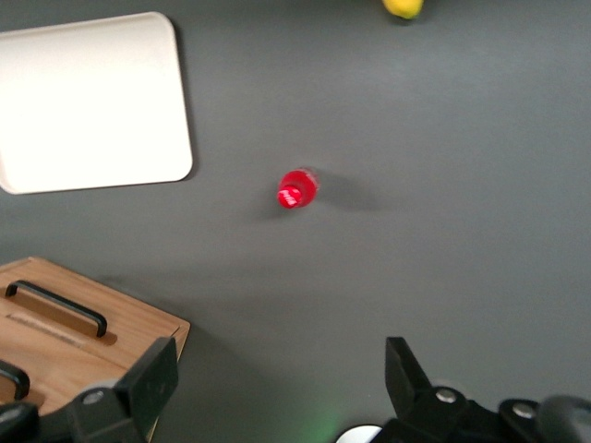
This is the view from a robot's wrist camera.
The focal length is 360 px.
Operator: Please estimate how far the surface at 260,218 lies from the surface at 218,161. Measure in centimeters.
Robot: 12.1 cm
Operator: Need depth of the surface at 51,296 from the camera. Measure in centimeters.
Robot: 55.3 cm
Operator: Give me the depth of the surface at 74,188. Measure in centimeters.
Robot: 64.4 cm
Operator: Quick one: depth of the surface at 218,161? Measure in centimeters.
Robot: 60.9 cm
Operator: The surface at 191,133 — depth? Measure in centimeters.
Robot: 60.3 cm
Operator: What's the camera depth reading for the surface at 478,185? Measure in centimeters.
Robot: 57.5 cm
